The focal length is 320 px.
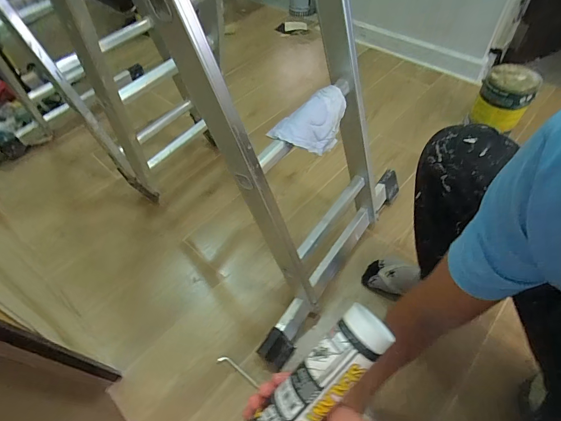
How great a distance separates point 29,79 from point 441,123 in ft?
5.44

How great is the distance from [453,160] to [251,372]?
2.098 ft

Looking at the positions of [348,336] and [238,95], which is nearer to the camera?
[348,336]

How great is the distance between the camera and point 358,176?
0.85m

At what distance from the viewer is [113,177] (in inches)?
46.32

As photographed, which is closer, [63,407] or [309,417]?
[309,417]

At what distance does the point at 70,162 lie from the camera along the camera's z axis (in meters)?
1.27

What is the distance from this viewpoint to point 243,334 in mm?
831

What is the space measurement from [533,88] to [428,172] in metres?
0.86

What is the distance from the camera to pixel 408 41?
1481 mm

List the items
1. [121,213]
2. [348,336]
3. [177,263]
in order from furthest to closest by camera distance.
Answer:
[121,213]
[177,263]
[348,336]

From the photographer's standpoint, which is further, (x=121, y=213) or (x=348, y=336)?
(x=121, y=213)

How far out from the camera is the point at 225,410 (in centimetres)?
74.1

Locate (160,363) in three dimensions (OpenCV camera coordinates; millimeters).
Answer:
(-292, 373, 804)

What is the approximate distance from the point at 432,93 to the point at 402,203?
69.9 centimetres

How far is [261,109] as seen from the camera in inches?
59.88

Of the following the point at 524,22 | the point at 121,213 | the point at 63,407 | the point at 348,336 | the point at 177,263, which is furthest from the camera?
the point at 524,22

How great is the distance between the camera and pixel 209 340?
827mm

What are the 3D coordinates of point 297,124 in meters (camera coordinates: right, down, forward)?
(0.032, -0.156, 0.585)

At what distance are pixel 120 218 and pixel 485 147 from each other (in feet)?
3.42

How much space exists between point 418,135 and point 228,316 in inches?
39.18

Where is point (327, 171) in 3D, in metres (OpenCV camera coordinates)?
(0.171, -0.139, 1.154)

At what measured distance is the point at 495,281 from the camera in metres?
0.32
